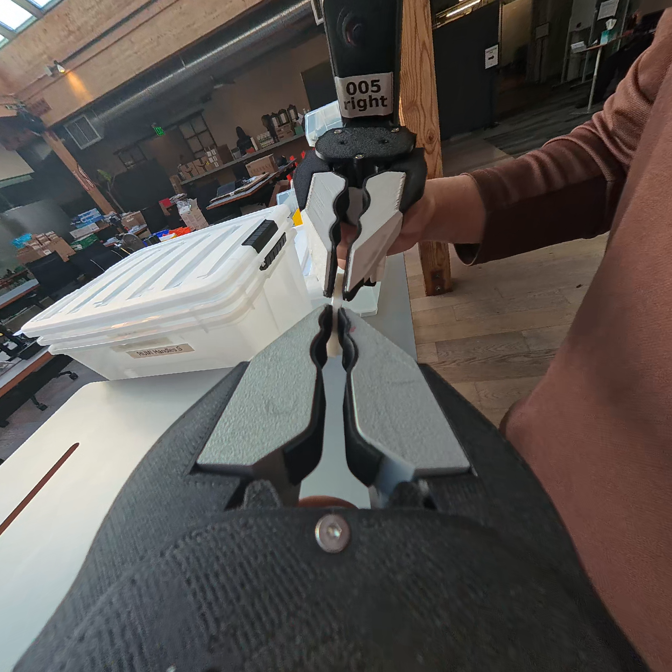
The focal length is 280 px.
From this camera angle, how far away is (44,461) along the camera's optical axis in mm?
502

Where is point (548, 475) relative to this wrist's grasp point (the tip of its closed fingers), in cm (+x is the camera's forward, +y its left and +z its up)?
(6.9, -16.7, -12.4)

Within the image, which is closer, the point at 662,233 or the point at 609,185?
the point at 662,233

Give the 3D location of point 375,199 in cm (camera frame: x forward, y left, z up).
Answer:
(17.5, -2.4, 8.5)

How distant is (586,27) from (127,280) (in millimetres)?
7260

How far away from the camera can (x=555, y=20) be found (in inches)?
190.42

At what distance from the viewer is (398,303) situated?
2.813 feet

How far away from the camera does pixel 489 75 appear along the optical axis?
485.2cm

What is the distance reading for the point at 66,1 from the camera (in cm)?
440.5

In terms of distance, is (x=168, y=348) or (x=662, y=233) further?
(x=168, y=348)

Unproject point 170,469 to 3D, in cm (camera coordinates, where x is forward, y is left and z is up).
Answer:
(6.4, 3.7, -3.0)

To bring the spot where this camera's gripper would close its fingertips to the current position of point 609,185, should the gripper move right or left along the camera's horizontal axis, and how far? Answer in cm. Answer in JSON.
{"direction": "right", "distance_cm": 23.3}

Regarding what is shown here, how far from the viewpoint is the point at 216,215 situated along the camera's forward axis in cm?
391.8

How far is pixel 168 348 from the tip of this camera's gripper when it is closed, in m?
0.553

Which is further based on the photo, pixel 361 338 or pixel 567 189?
pixel 567 189

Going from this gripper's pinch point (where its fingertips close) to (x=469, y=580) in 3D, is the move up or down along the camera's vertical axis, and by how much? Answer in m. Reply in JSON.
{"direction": "down", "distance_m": 0.053}

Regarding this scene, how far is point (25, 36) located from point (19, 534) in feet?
27.184

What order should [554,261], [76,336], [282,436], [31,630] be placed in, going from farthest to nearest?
[554,261] > [76,336] > [31,630] > [282,436]

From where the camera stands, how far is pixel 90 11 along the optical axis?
4453mm

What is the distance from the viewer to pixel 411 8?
1183mm

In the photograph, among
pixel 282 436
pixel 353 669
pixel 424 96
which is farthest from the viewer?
pixel 424 96

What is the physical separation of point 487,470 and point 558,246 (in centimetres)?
258.8

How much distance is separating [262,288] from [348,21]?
0.438 m

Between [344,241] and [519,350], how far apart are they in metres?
1.579

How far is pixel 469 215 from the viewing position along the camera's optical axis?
266 mm

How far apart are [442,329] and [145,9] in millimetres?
6840

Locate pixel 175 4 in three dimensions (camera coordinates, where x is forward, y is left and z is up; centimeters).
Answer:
(439.2, 250.5, 516.0)
